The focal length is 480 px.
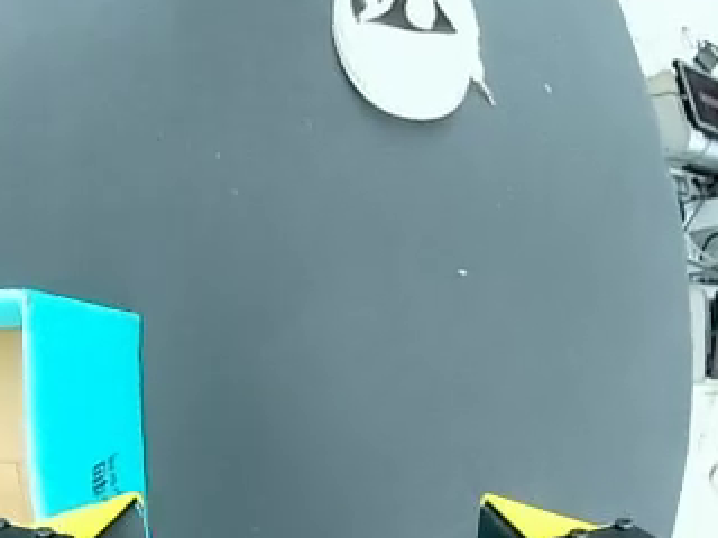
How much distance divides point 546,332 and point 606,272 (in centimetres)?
7.7

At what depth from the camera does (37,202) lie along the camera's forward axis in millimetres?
299

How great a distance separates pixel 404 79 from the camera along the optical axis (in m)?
0.314

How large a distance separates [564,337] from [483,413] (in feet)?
0.283

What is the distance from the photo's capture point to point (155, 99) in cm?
32.1

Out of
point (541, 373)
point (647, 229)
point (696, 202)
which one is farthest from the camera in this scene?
point (696, 202)

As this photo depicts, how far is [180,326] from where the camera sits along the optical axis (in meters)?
0.300

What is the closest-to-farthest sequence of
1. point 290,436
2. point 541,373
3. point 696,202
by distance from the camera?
point 290,436 < point 541,373 < point 696,202

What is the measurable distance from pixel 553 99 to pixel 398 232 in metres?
0.187

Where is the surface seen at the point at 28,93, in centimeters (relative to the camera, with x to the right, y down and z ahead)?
(-27.0, -16.2, 31.1)

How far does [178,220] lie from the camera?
310 mm

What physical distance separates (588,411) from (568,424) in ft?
0.070

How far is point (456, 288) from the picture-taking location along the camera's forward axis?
327 mm

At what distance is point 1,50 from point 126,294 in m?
0.285

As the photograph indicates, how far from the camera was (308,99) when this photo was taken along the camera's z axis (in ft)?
1.094

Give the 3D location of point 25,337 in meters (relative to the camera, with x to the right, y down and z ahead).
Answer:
(-0.131, 0.023, 0.153)

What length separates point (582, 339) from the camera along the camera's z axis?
0.335m

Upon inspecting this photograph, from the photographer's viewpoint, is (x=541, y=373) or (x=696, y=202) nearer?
(x=541, y=373)

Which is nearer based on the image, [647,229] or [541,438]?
[541,438]

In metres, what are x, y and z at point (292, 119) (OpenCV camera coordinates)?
(-0.046, -0.109, 0.330)

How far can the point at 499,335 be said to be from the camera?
327 mm

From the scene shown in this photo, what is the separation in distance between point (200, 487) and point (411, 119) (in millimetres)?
303

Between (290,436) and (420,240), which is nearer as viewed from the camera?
(290,436)
